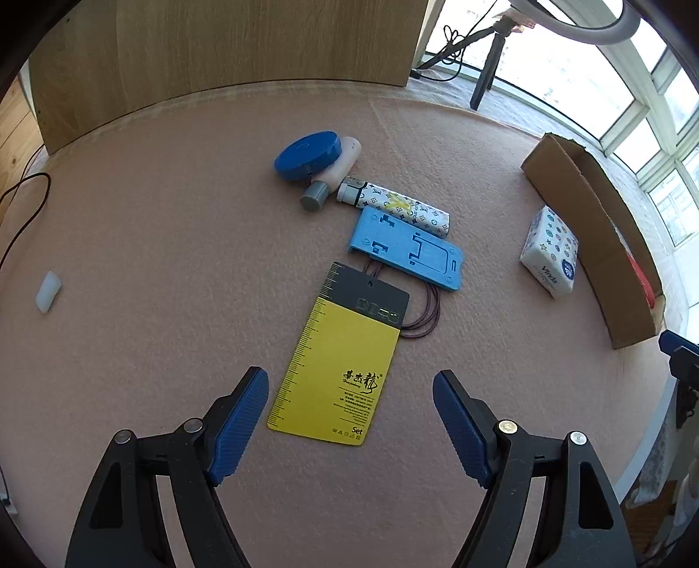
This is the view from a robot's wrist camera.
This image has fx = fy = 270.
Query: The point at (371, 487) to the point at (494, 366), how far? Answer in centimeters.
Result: 11.0
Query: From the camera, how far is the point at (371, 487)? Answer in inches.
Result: 4.7
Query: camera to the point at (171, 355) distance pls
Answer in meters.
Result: 0.125
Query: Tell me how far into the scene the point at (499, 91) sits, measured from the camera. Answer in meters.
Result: 0.402
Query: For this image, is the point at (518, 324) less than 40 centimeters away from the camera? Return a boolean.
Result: true
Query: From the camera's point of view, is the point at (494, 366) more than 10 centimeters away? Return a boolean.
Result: true
